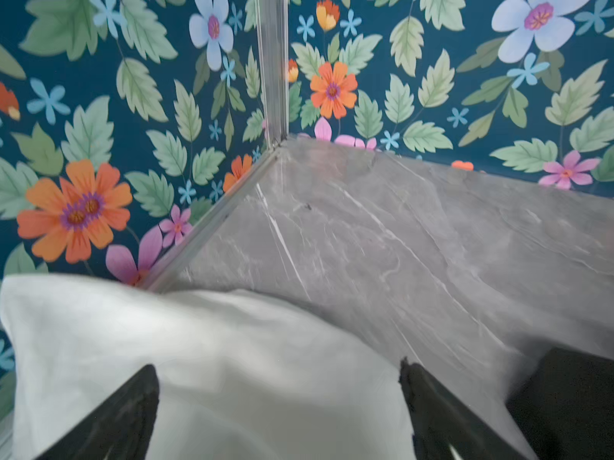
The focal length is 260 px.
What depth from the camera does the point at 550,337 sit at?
249 mm

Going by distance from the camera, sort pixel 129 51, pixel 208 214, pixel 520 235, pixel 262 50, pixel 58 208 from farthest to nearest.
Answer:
pixel 262 50 > pixel 208 214 > pixel 520 235 > pixel 129 51 > pixel 58 208

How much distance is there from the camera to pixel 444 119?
0.435m

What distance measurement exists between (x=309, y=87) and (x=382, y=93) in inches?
5.17

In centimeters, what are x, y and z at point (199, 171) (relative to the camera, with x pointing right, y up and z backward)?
(-16.7, 8.4, -38.3)

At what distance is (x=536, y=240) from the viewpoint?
0.330 metres

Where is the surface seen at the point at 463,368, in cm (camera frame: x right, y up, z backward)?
(13.0, -10.9, -22.6)

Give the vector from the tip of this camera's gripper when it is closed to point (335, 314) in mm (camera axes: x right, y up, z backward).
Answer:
(36, -25, -161)

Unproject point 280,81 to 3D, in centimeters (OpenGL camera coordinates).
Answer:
(-5.3, 26.1, -48.2)

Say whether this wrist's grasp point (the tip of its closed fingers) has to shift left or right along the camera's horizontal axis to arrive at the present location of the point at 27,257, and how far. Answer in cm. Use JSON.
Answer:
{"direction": "left", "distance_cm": 24.0}

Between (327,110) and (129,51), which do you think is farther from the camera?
(327,110)

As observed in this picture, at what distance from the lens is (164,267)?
0.324m

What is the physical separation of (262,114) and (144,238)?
0.319 m

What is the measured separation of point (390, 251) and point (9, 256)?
1.200ft

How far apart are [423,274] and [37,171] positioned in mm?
378

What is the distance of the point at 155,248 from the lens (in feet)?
1.117

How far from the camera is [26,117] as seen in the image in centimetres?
18.6

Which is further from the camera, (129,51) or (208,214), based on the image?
(208,214)

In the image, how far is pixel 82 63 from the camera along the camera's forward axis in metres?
0.213

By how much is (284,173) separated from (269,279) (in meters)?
0.194

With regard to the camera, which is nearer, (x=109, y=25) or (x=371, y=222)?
(x=109, y=25)

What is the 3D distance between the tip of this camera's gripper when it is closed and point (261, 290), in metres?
0.180

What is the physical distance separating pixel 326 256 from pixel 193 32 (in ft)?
1.007

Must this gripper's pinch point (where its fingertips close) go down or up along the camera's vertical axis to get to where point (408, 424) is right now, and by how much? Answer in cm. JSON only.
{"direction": "down", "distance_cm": 7.7}

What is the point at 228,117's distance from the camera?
0.413m

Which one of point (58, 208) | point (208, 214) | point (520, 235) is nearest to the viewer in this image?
point (58, 208)

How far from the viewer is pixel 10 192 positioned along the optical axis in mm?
187
